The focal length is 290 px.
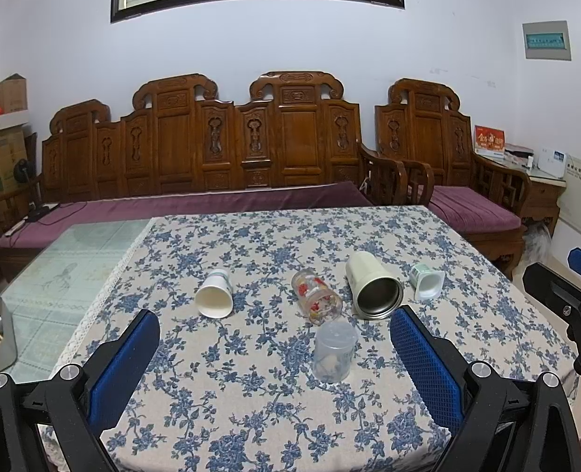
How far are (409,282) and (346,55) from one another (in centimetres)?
141.0

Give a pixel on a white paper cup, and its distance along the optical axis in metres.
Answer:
(215, 294), 0.494 metres

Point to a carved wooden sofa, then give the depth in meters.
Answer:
[201,154], 1.514 meters

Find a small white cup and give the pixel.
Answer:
[428,280]

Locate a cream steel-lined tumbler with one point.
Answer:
[372,285]

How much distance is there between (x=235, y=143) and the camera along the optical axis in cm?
151.6

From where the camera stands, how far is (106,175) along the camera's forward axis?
1.485 m

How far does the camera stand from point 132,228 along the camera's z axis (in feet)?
2.815

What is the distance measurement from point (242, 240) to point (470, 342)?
610mm

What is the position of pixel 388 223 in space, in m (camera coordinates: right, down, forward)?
(0.309, -0.037, 0.872)

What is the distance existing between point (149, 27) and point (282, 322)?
70.07 inches

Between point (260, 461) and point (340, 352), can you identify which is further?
point (340, 352)

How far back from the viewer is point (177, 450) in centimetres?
27.2

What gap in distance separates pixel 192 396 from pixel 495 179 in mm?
1774

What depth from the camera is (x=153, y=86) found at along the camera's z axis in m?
1.379

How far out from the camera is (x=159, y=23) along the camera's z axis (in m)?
1.232

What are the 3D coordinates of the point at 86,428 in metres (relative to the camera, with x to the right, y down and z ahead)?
(-0.047, 0.046, 0.043)

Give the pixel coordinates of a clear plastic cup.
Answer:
(334, 351)

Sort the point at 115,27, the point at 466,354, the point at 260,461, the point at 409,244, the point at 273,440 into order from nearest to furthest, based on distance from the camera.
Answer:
1. the point at 260,461
2. the point at 273,440
3. the point at 466,354
4. the point at 409,244
5. the point at 115,27

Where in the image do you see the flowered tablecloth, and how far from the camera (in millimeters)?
(257,416), 333 millimeters

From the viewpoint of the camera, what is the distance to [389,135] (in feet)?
5.131

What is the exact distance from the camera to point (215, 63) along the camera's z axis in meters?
1.387

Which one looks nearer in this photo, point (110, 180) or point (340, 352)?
point (340, 352)
